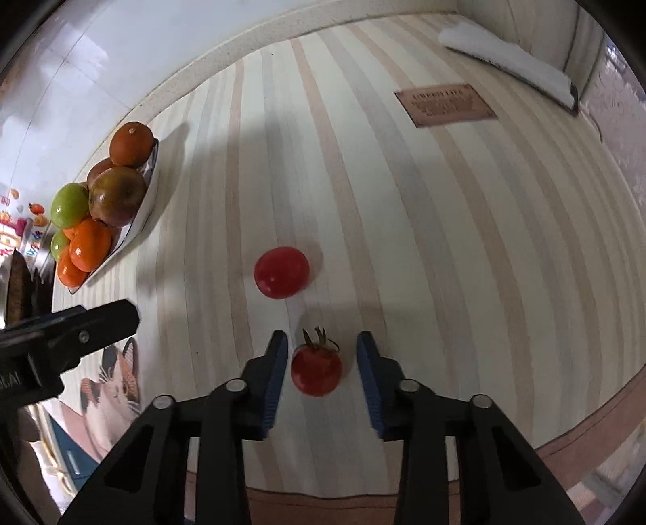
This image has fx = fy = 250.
can see the stemmed tomato: 1
smooth tomato (x, y): <282, 272>
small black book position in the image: not visible
point <347, 475> depth value: 0.11 m
the brown label range from camera: 0.14 m
scale position in the image: no scale in this image
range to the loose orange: no loose orange visible
